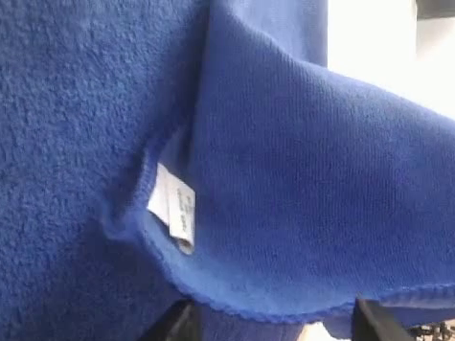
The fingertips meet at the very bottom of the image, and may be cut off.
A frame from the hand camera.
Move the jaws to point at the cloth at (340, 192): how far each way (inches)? Adjust 0.8 inches right and 1.0 inches up.
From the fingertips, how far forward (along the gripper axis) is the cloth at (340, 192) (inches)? Looks like 1.5 inches.
